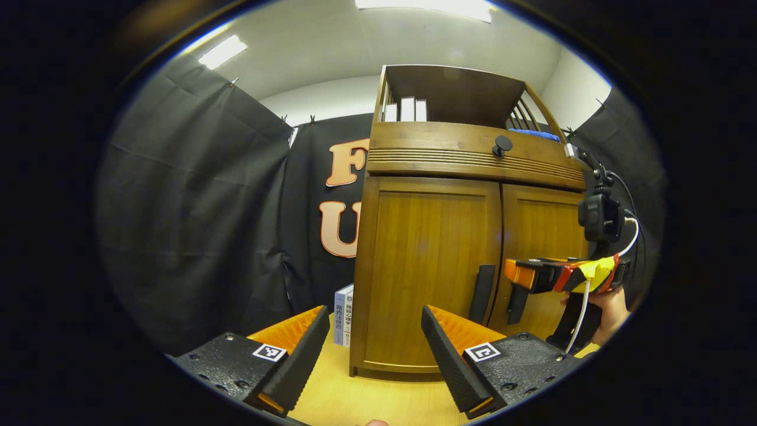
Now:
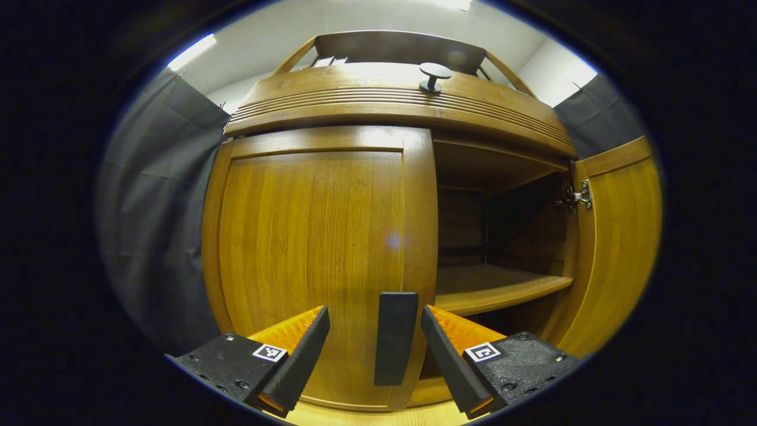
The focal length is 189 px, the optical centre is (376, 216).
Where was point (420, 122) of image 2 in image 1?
[493, 178]
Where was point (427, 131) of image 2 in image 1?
[497, 184]
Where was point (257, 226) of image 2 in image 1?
[408, 236]
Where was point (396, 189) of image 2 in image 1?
[483, 217]
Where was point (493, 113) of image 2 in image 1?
[534, 168]
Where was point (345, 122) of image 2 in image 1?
[455, 176]
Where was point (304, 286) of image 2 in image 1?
[436, 268]
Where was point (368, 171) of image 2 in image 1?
[470, 208]
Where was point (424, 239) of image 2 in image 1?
[495, 243]
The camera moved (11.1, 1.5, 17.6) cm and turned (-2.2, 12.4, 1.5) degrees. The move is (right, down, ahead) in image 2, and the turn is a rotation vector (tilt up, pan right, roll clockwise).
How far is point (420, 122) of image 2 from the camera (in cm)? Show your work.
Match in image 1: (493, 178)
Lens distortion: too large to triangulate
Depth ≈ 18.3 cm
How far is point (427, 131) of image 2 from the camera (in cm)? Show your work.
Match in image 1: (497, 184)
Lens distortion: too large to triangulate
Depth ≈ 18.6 cm
